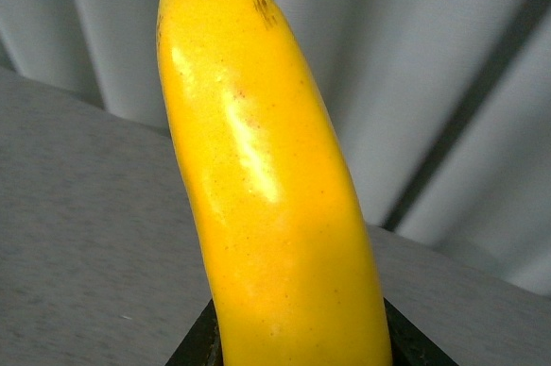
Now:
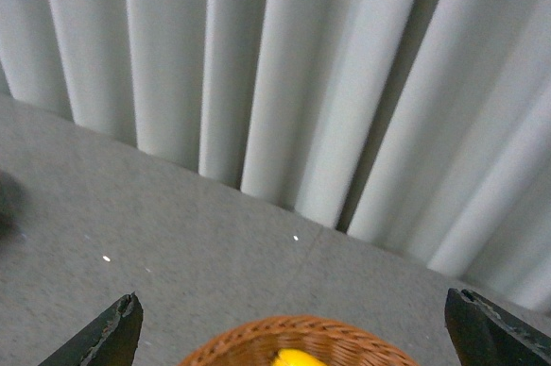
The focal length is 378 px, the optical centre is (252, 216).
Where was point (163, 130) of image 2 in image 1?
[135, 87]
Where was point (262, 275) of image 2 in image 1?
hidden
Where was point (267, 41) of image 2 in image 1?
out of view
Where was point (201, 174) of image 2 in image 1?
hidden
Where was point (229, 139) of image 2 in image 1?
hidden
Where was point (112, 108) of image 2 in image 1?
[65, 52]
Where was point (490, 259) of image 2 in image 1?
out of view
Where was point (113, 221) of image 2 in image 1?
[73, 237]
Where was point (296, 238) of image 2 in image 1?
hidden
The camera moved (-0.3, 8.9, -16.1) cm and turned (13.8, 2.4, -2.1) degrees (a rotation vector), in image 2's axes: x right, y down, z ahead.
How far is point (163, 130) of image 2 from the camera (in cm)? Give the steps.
In image 1: (135, 87)
Lens distortion: small
With the camera's turn undone = (135, 87) rotated by (-13.8, -2.4, 2.1) degrees = (127, 177)
Disparity in y = 177 - 130 = 47 px
Pixels from centre = 177 - 216 = -39 px
Depth = (focal length · move down - pixels from centre · move ahead) / disparity = (378 · 8.9 - (-39) · (-16.1)) / 47 = (3364.2 - 627.9) / 47 = 2736.3 / 47 = 58.2 cm
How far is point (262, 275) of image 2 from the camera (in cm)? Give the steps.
In image 1: hidden, so can't triangulate
Depth ≈ 45.1 cm
